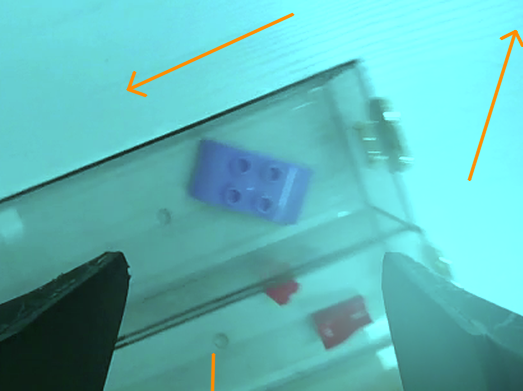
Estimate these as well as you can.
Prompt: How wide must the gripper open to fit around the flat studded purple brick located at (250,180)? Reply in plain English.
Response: The estimated width of the flat studded purple brick located at (250,180) is 3.2cm.

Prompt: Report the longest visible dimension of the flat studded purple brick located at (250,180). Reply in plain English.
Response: The real-world length of the flat studded purple brick located at (250,180) comes to approximately 6.0cm.

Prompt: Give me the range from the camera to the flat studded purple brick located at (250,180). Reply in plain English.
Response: The camera depth at the flat studded purple brick located at (250,180) is 25.3cm.

